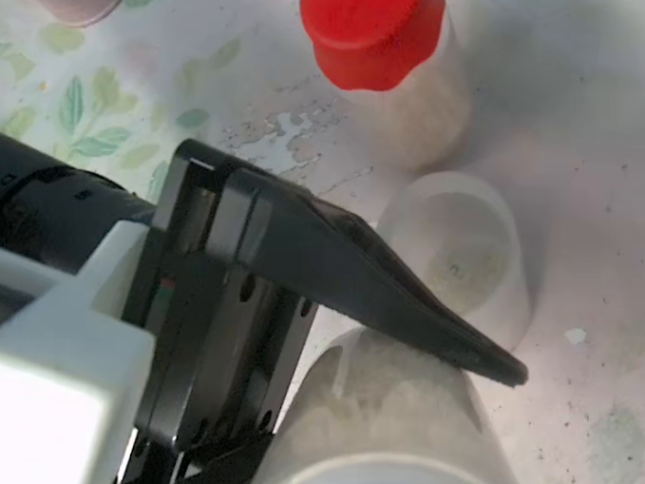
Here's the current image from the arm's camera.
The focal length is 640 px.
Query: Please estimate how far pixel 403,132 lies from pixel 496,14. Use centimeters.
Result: 12.7 cm
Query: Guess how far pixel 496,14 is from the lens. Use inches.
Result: 17.6 in
